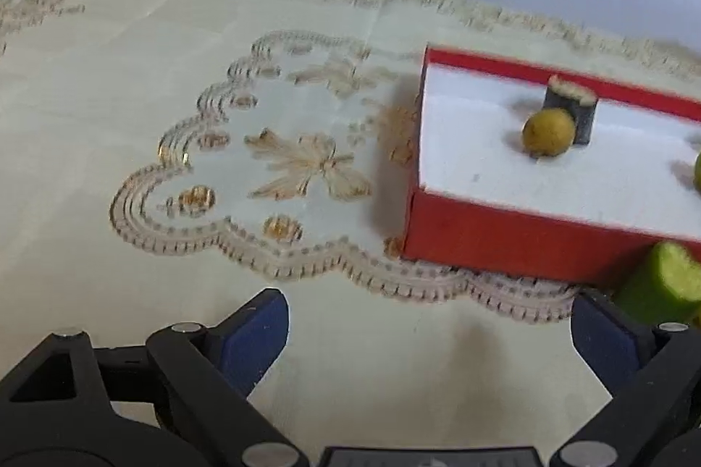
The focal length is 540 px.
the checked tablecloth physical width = checked tablecloth not found
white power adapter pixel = can't see any white power adapter
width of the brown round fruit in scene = 3.1 centimetres
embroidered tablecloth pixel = (146,121)
